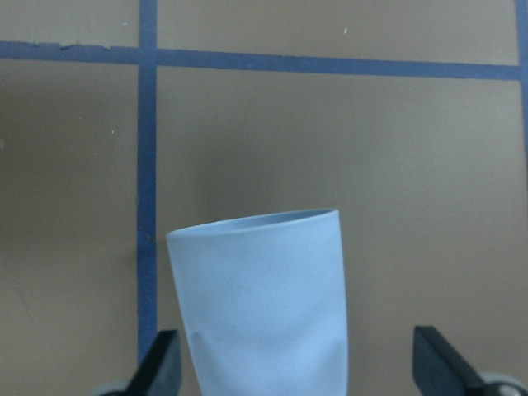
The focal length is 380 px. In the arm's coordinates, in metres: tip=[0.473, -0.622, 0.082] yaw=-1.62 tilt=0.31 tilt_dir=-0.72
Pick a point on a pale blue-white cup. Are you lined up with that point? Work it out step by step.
Pale blue-white cup: pixel (259, 280)
Where the gripper would land: (277, 323)
Error right in the image ≈ -0.009 m
Error up in the image ≈ 0.023 m
Image right, in the arm's axes = (cos(yaw), sin(yaw)) = (cos(-1.62), sin(-1.62)) = (-0.049, -0.999)
Image up, in the arm's axes = (-sin(yaw), cos(yaw)) = (0.999, -0.049)
Move = error right · image right + error up · image up = -0.009 · (-0.049, -0.999) + 0.023 · (0.999, -0.049) = (0.023, 0.008) m
Goal = tip + move = (0.473, -0.622) + (0.023, 0.008) = (0.496, -0.614) m
Distance to move = √(0.023² + 0.008²) = 0.024 m
Lined up (within 0.02 m)? 0.024 ≥ 0.02, so no
